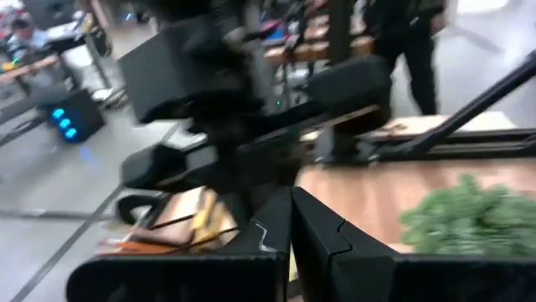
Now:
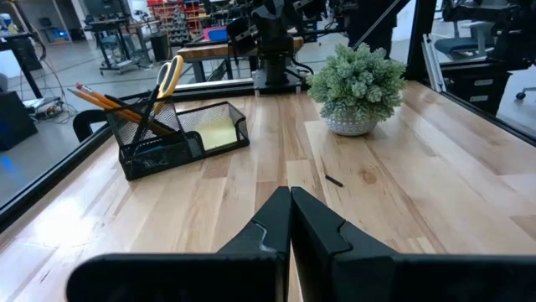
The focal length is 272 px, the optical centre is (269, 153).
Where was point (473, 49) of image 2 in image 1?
out of view
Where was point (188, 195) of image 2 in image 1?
out of view
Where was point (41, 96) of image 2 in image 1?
[110, 87]
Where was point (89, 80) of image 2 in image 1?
hidden
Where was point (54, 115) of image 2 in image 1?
[120, 107]
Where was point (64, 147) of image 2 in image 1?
[129, 141]
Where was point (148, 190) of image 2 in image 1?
out of view
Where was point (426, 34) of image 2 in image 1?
out of view
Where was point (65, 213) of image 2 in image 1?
out of view
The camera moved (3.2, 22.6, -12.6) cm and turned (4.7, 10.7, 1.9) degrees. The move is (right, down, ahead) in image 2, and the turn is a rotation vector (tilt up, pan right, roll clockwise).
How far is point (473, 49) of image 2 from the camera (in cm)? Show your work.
In image 1: out of view, so can't triangulate
Depth ≈ 259.8 cm
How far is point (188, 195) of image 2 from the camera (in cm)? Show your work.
In image 1: out of view, so can't triangulate
Depth ≈ 36.8 cm
